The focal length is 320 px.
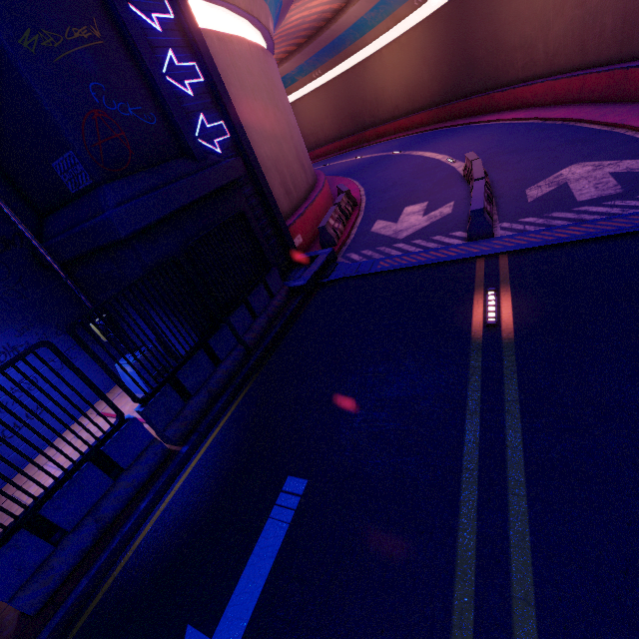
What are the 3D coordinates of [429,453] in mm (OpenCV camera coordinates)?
(1476, 1796, 4273)

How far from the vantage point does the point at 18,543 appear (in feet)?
13.9

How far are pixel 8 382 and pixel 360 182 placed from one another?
19.9 metres

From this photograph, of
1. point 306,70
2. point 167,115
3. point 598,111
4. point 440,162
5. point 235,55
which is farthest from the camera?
point 306,70

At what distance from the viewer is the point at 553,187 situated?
9.55m

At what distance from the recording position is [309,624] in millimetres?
3281

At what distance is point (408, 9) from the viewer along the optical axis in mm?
26219

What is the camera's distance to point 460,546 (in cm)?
334

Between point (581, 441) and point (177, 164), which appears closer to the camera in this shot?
point (581, 441)

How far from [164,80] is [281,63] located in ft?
127

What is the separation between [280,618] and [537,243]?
326 inches

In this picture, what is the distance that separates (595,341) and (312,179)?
616 inches

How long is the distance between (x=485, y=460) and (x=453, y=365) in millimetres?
1728

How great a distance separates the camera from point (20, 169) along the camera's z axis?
23.4 ft

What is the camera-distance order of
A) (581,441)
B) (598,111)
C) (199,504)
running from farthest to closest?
(598,111) → (199,504) → (581,441)

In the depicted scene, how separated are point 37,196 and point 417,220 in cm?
1095

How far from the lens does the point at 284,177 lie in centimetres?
1344

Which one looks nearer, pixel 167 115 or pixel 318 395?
pixel 318 395

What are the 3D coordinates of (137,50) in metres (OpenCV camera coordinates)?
(-4.05, -5.99, 7.11)

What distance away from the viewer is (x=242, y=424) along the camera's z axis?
6.12 m

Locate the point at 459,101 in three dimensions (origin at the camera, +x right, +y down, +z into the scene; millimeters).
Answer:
(11354, -17657, 25859)

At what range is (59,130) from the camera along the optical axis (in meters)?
5.99
